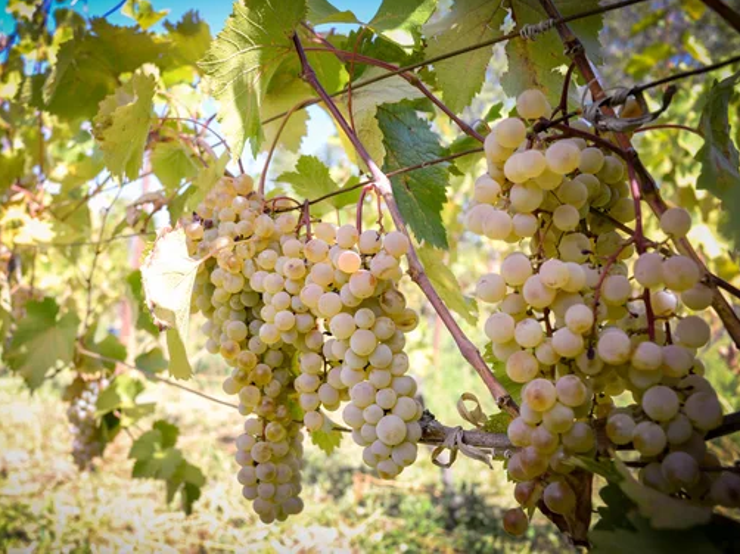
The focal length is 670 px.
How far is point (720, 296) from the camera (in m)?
0.342
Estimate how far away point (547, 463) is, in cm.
34.1
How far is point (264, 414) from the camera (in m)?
0.491
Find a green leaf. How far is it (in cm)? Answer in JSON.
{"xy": [254, 52], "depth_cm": 49.7}
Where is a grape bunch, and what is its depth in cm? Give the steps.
Location: (599, 324)
Edge pixels: (519, 99), (665, 492)
Span in pixels = √((665 - 519)² + (492 - 99)²) = 419 px
True span ≈ 21.7 cm
Distance from the camera = focal length · true span / span in pixels = 670 · 21.7 / 419 = 34.7 cm
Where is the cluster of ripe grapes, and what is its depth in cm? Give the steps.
Location: (304, 338)
Edge pixels: (248, 176), (384, 476)
Span in pixels = √((384 - 248)² + (476 - 176)²) = 329 px
True span ≈ 23.0 cm
Distance from the camera = focal length · true span / span in pixels = 670 · 23.0 / 329 = 46.8 cm
